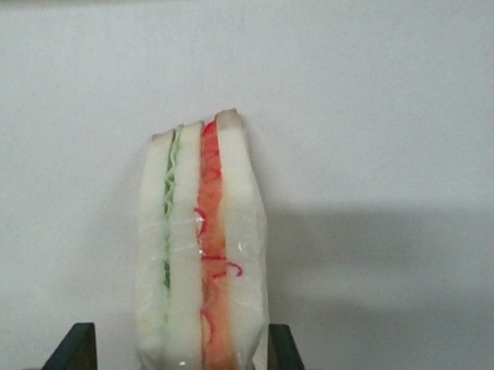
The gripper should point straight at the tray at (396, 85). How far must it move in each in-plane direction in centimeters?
Right by 9.9 cm, up by 9.8 cm

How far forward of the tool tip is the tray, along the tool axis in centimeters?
6.5 cm

